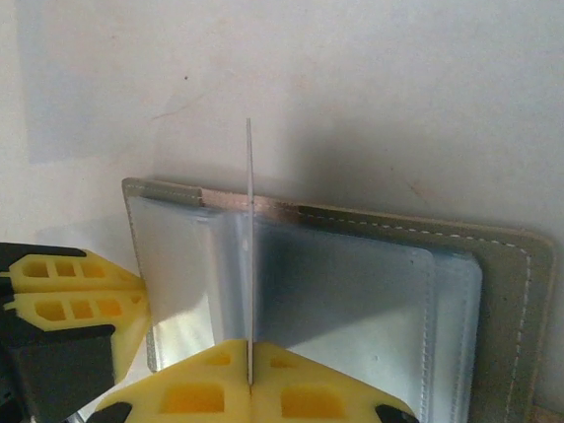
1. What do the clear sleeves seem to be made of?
Clear plastic
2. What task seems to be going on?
Handling a card holder
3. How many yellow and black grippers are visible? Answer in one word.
Two
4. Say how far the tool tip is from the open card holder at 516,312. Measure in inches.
2.4 in
